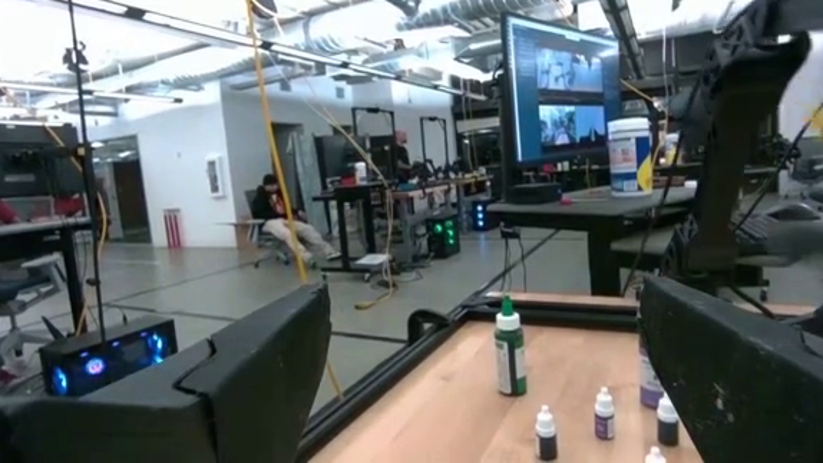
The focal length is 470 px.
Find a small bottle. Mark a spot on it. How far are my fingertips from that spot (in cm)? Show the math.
Where the fingertips would meet: pixel (481, 290), depth ~ 11.0 cm
Small bottle: pixel (509, 333), depth ~ 55.1 cm
Forward = object depth - fingertip depth = 55.1 - 11.0 = 44.1 cm
Right of the fingertips ~ 7.4 cm
Down from the fingertips ~ 12.8 cm
Total distance = sqrt(forward**2 + right**2 + down**2) = sqrt(44.1**2 + 7.4**2 + 12.8**2) = 46.5 cm
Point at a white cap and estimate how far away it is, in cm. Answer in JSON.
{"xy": [544, 417], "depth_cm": 43.6}
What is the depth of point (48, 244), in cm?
244.5
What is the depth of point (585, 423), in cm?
48.6
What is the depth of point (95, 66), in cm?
532.8
